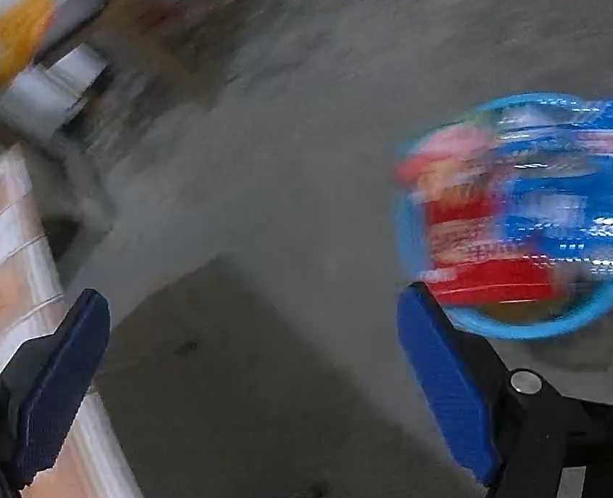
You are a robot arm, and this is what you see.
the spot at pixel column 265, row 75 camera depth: 41.8 in
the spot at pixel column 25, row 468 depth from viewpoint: 2.5 in
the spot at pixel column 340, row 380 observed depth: 26.4 in
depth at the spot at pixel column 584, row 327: 19.6 in
